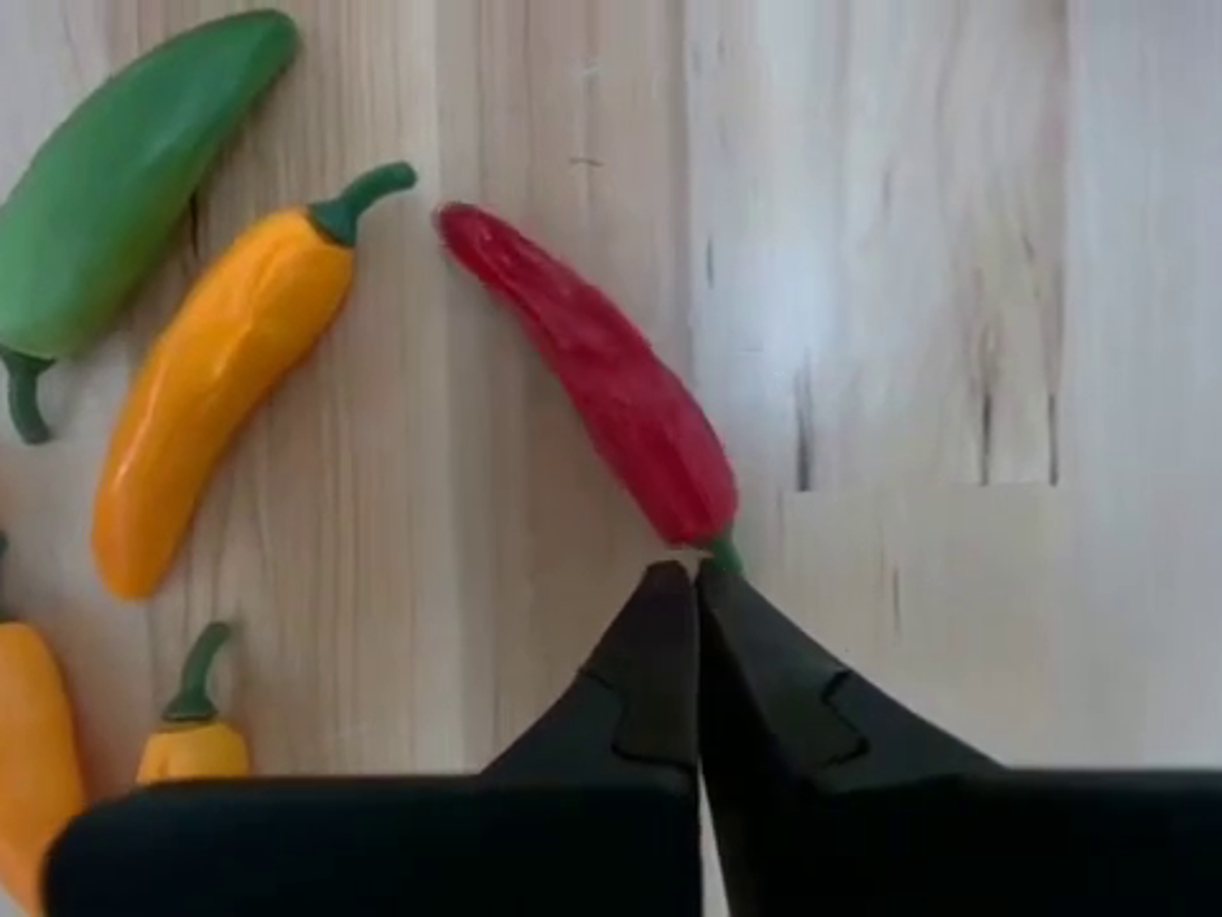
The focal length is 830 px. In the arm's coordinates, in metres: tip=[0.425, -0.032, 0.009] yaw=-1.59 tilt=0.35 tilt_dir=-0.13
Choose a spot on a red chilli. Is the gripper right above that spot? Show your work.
Red chilli: pixel (655, 436)
Spot straight below the gripper: (681, 592)
Offset right in the picture ≈ -0.005 m
Offset up in the picture ≈ 0.022 m
Picture right, in the arm's axes = (cos(yaw), sin(yaw)) = (cos(-1.59), sin(-1.59)) = (-0.019, -1.000)
Picture up, in the arm's axes = (-sin(yaw), cos(yaw)) = (1.000, -0.019)
Move = offset right · picture right + offset up · picture up = -0.005 · (-0.019, -1.000) + 0.022 · (1.000, -0.019) = (0.022, 0.005) m
Goal = tip + move = (0.425, -0.032) + (0.022, 0.005) = (0.447, -0.027) m
Distance to move = √(0.022² + 0.005²) = 0.023 m
Lined up (within 0.02 m)? 0.023 ≥ 0.02, so no
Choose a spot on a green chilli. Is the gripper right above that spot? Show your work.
Green chilli: pixel (77, 238)
Spot straight below the gripper: (681, 592)
Offset right in the picture ≈ -0.076 m
Offset up in the picture ≈ 0.046 m
Picture right, in the arm's axes = (cos(yaw), sin(yaw)) = (cos(-1.59), sin(-1.59)) = (-0.019, -1.000)
Picture up, in the arm's axes = (-sin(yaw), cos(yaw)) = (1.000, -0.019)
Move = offset right · picture right + offset up · picture up = -0.076 · (-0.019, -1.000) + 0.046 · (1.000, -0.019) = (0.047, 0.075) m
Goal = tip + move = (0.425, -0.032) + (0.047, 0.075) = (0.472, 0.043) m
Distance to move = √(0.047² + 0.075²) = 0.089 m
Lined up (within 0.02 m)? 0.089 ≥ 0.02, so no
